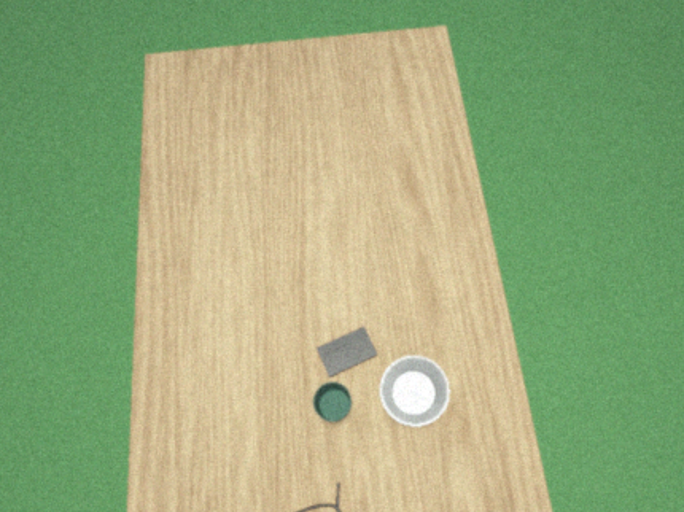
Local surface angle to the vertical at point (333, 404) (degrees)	90°
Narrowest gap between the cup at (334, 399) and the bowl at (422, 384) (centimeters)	4 centimeters
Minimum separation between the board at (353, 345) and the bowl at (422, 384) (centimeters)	4 centimeters
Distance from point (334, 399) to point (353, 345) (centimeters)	9 centimeters
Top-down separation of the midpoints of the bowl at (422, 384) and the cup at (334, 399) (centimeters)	12 centimeters
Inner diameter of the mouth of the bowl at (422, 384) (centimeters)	10 centimeters
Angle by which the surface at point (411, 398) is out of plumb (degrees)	90°
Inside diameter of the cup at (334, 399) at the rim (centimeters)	5 centimeters
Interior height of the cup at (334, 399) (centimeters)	5 centimeters
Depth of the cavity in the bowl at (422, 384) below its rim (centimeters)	3 centimeters
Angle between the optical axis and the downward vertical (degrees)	23°
